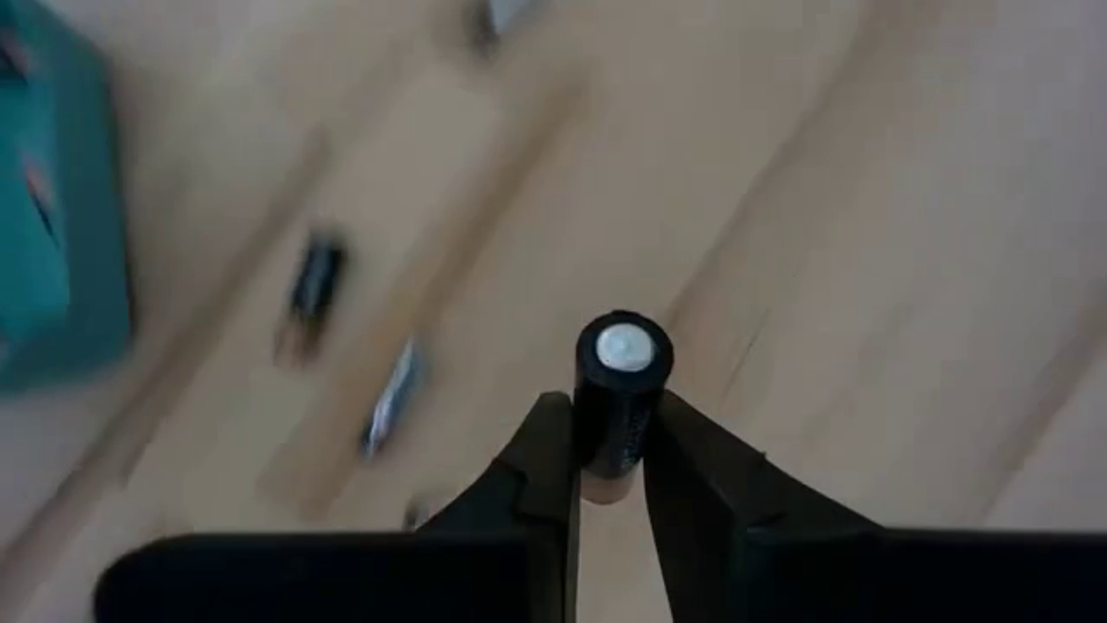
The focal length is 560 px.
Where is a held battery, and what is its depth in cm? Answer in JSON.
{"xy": [618, 398], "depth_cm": 7.5}
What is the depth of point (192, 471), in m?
0.213
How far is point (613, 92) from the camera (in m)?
0.210
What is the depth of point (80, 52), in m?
0.194
